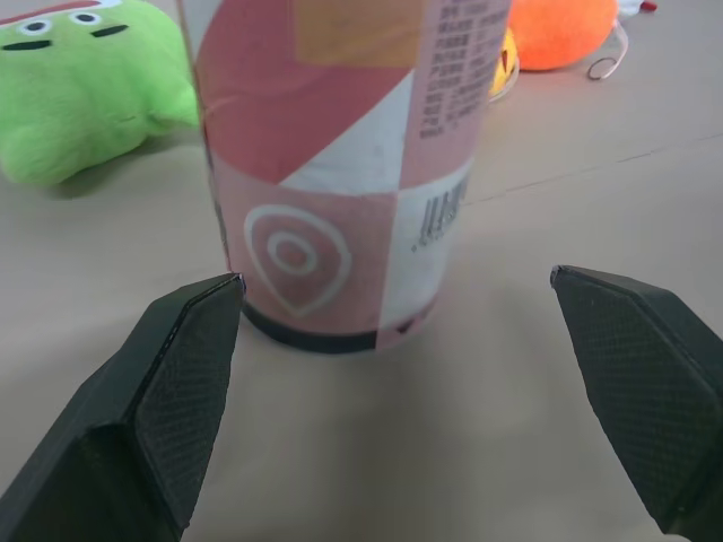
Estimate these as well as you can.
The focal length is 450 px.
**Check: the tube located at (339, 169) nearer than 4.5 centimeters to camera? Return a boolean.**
False

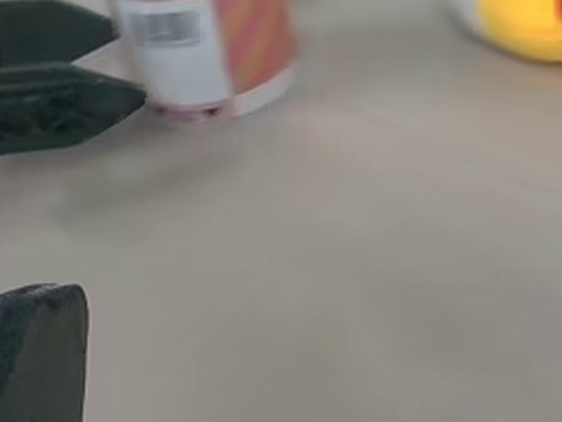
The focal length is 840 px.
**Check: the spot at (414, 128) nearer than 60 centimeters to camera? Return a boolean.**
True

